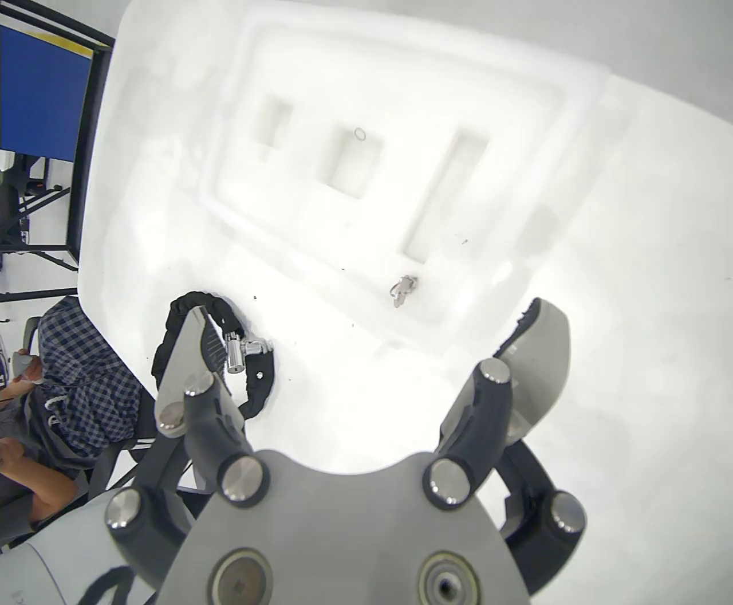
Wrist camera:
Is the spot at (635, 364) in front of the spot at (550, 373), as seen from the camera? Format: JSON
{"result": false}
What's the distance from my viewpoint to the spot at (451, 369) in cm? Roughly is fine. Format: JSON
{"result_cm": 24}
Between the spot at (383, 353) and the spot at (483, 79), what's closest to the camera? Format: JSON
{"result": "spot at (483, 79)"}
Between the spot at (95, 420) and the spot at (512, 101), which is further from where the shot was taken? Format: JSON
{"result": "spot at (95, 420)"}
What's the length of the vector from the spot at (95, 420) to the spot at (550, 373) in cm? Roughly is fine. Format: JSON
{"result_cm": 103}
